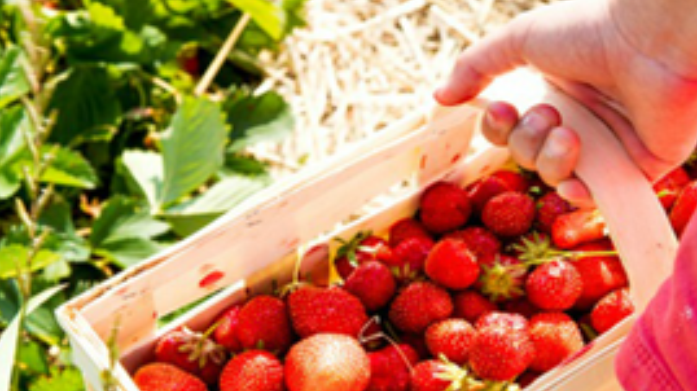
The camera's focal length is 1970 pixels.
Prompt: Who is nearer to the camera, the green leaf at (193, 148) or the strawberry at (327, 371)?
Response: Pretty sure it's the strawberry.

